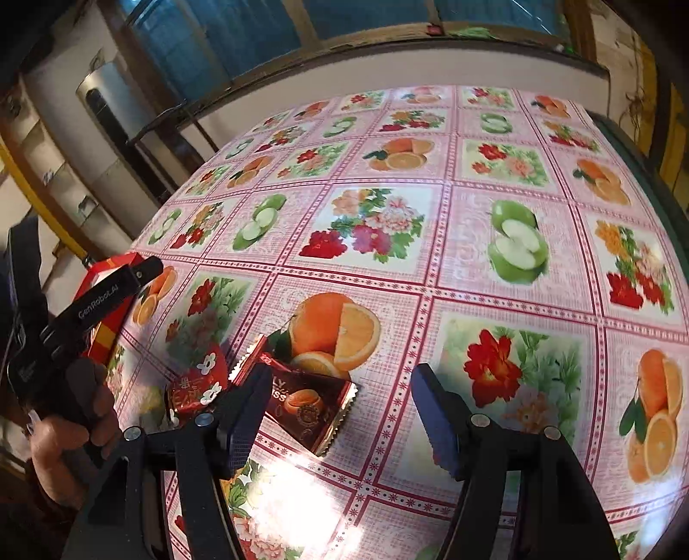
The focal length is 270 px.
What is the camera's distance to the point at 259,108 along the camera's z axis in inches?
46.81

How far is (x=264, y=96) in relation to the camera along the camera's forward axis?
111.2cm

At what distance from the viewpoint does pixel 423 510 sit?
9.4 cm

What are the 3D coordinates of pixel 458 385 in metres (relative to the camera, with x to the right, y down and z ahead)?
(0.062, 0.047, 0.125)

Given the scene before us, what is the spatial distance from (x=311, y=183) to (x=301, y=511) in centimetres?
30.2

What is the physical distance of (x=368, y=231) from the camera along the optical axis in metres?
0.21

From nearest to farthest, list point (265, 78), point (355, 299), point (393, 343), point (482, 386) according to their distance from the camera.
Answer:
point (482, 386) < point (393, 343) < point (355, 299) < point (265, 78)

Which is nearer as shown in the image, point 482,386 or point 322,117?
point 482,386

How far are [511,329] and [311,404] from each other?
12.2 cm

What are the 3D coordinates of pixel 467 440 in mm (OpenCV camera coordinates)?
(39, 44, 67)

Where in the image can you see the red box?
(108, 338)

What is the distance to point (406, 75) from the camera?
2.679 feet

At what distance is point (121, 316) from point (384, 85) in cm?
125.8

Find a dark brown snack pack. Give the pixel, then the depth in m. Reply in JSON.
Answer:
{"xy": [315, 405], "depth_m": 0.137}

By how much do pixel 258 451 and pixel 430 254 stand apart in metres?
0.17

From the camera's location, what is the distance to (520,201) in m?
0.18

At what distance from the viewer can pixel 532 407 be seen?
10.3 cm

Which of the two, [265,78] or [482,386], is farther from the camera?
[265,78]

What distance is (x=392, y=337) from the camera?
0.15 meters
